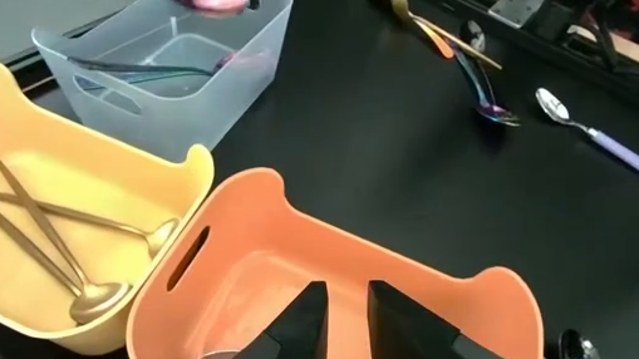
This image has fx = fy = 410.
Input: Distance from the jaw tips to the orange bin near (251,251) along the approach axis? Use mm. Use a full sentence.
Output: The orange bin near (251,251) lies ahead of the gripper tips, along the gripper axis, by 181 mm.
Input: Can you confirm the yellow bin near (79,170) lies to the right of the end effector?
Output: No
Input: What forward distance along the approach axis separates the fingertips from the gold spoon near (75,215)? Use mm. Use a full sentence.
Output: The forward distance from the fingertips along the gripper's pointing direction to the gold spoon near (75,215) is 186 mm.
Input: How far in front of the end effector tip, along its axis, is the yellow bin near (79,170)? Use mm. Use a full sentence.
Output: Projected onto the approach axis, the distance from the fingertips to the yellow bin near (79,170) comes to 217 mm.
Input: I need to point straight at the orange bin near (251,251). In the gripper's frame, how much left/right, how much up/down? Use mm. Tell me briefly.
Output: It's 52 mm left and 65 mm down.
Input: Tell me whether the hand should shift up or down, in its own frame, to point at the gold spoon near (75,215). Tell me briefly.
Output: Shift down.
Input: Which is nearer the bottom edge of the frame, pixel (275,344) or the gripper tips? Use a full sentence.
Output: Pixel (275,344) is closer to the bottom edge than the gripper tips.
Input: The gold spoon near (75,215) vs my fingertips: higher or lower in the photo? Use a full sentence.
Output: In the photo, the gold spoon near (75,215) appears higher than the fingertips.
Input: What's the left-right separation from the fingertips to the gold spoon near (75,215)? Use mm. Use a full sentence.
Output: The arm's lateral step to align the jaws with the gold spoon near (75,215) is 182 mm left.
